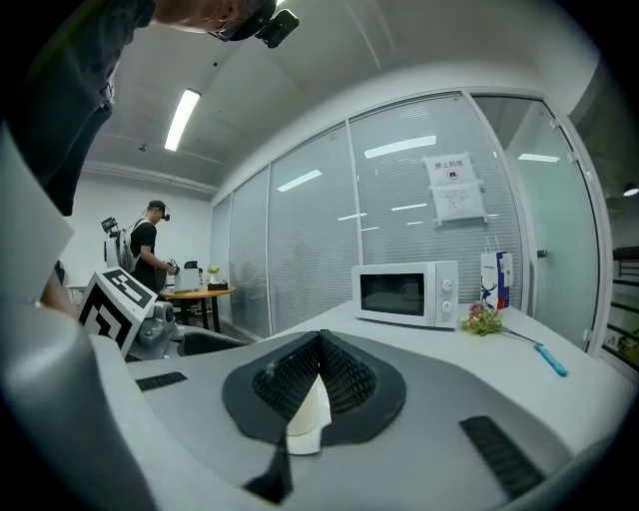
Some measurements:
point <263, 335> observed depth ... 177.5 cm
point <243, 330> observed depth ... 208.1 cm
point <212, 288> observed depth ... 160.8 cm
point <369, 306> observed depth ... 62.0 cm
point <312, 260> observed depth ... 131.6 cm
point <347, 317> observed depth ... 70.7 cm
